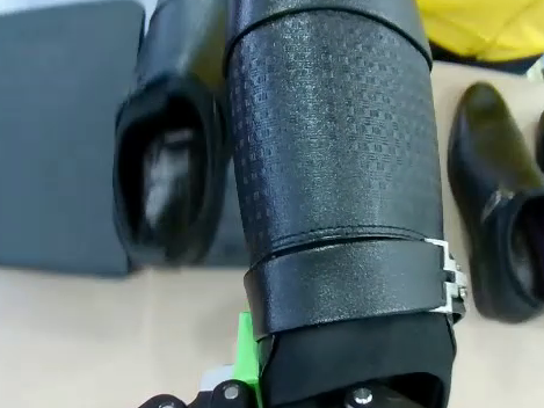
what depth is the stand at (31, 123) at
33.9 cm
Which of these is closer to the viewer: the surface at (94, 402) or the placed shoe at (171, 168)?
the placed shoe at (171, 168)
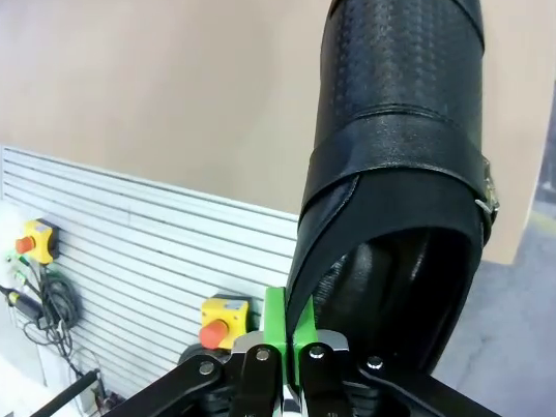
what depth is the held shoe at (399, 136) at
12.0 cm
Which of these is closer to the viewer: the surface at (189, 269) or the surface at (378, 167)?
the surface at (378, 167)
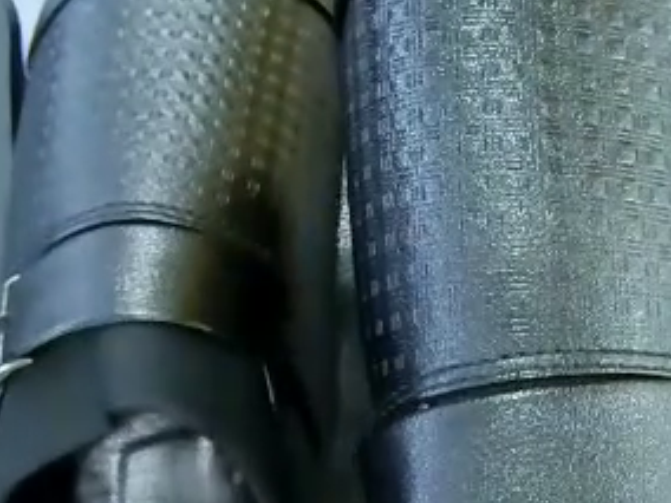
what depth is the glossy black shoe at (546, 178) at
10.7 cm
Which of these is closer to the viewer: the surface at (669, 322) or the surface at (36, 201)?
the surface at (669, 322)
